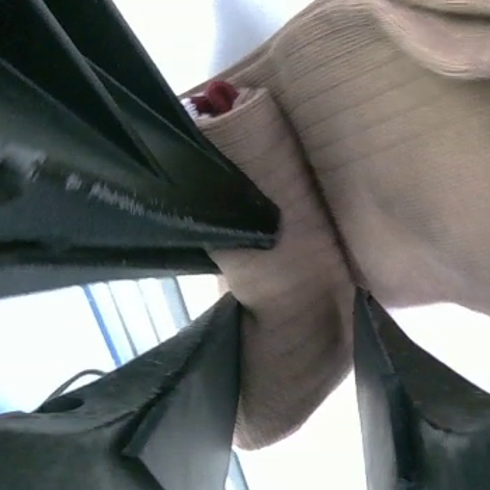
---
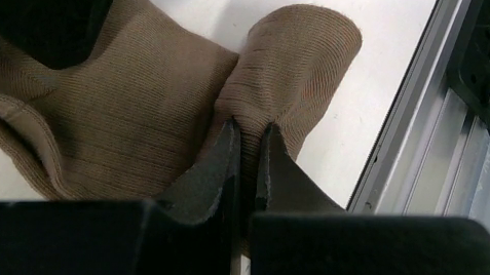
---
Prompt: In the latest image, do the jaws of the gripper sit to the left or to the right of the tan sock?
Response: right

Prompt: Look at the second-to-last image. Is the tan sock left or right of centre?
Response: right

